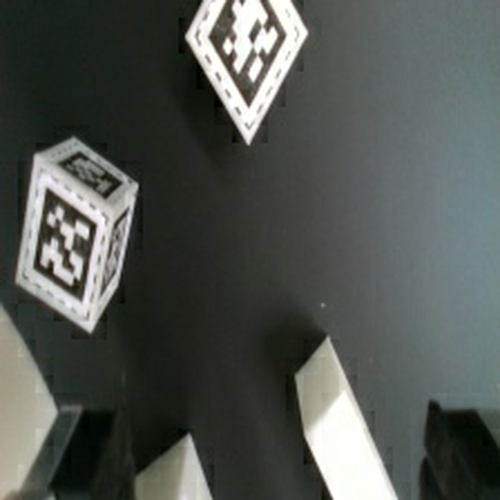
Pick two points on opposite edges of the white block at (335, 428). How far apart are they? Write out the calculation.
Physical size ≈ 2.4 cm
Endpoints: (307, 441), (362, 417)
Apparent size = √((362 - 307)² + (441 - 417)²) = 60 px
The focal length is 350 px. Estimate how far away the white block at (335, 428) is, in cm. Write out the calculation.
Depth = focal length · physical size / apparent size = 350 · 2.4 / 60 = 14.0 cm
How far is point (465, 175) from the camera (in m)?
0.165
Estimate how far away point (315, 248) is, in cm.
16.9
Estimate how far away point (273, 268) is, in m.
0.170
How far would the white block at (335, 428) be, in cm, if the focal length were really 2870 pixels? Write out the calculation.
Depth = focal length · physical size / apparent size = 2870 · 2.4 / 60 = 114.8 cm
